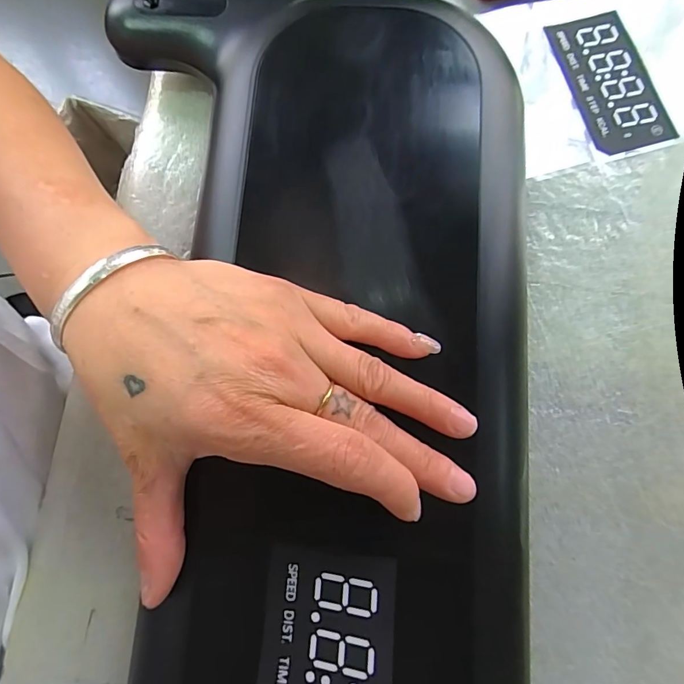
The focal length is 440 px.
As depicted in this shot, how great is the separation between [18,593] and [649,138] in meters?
0.415

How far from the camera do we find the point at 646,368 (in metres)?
0.232

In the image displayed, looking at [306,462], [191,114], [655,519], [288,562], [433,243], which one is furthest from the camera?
[191,114]

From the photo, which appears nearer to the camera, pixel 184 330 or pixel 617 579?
pixel 184 330

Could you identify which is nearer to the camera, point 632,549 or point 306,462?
point 306,462

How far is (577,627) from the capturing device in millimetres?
211

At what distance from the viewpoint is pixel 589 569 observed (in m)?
0.215

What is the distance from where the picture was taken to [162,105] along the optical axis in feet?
0.834

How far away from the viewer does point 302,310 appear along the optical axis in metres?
0.169

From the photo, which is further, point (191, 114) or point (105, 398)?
point (191, 114)

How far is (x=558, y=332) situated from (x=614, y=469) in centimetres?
7.2

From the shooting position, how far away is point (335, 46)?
21.2 cm

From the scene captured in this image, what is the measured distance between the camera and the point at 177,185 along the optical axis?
24.6 cm

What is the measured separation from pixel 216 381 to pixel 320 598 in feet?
0.312

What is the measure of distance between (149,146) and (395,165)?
0.149 m

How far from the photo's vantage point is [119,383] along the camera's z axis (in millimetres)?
151

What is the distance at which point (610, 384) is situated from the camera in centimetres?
23.0

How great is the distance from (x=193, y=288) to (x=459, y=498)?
127 millimetres

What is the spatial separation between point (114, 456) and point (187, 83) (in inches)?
8.41

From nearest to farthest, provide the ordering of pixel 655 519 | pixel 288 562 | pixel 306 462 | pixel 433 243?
pixel 306 462, pixel 288 562, pixel 433 243, pixel 655 519

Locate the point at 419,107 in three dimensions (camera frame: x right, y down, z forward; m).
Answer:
(0.037, -0.111, 0.206)

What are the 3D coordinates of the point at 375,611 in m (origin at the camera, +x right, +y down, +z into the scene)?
(0.012, 0.101, 0.168)

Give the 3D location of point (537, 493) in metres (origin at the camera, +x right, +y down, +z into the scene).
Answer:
(0.096, 0.074, 0.221)
